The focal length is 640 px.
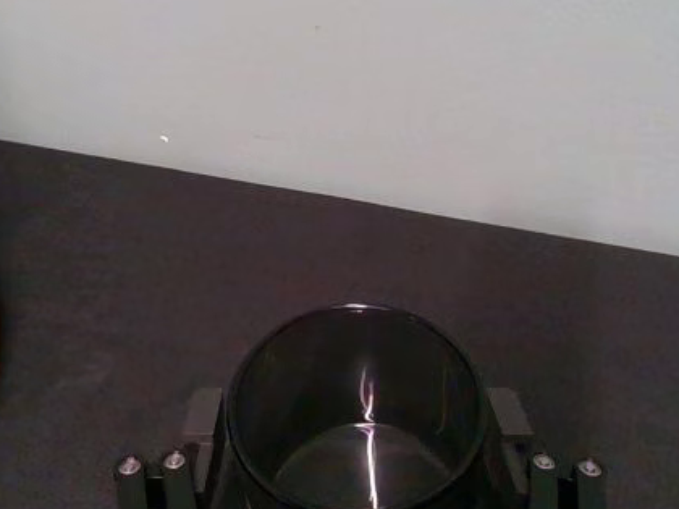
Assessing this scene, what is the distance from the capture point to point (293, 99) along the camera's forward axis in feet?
1.069

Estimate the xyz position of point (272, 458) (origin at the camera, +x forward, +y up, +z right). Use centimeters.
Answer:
(19.9, -6.2, -2.1)

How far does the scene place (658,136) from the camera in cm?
27.1

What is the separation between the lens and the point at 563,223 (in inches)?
12.37

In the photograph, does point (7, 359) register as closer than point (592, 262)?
Yes

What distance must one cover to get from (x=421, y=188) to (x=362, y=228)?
1.51 inches

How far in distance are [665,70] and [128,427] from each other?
25.2 centimetres

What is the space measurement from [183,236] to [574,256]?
0.633 ft

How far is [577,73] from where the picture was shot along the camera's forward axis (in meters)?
0.266

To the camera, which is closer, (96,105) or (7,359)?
(7,359)

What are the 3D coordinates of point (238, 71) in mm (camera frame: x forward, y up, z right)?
(328, 96, -53)

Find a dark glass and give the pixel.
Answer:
(356,409)

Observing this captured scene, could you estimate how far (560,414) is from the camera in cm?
23.2

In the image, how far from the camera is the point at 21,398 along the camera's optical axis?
25.3 cm

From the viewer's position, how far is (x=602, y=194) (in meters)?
0.298

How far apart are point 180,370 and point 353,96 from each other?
0.504 feet

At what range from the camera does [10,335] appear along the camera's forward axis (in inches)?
11.04

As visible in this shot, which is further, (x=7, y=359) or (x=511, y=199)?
(x=511, y=199)
